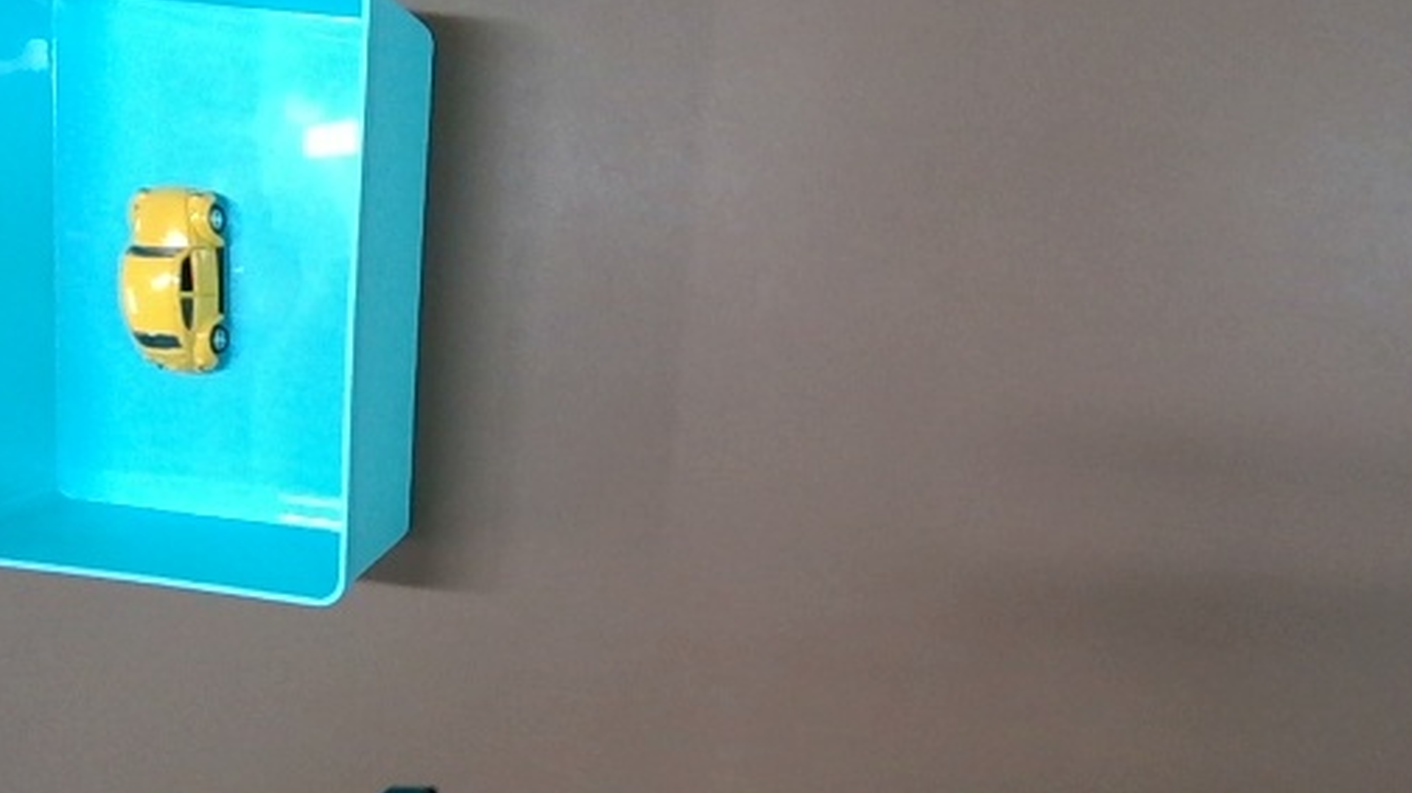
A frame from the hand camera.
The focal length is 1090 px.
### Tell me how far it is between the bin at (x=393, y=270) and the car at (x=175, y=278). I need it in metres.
~0.136 m

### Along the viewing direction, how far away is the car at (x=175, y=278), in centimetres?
~60.8 cm

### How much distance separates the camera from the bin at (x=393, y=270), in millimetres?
~585 mm

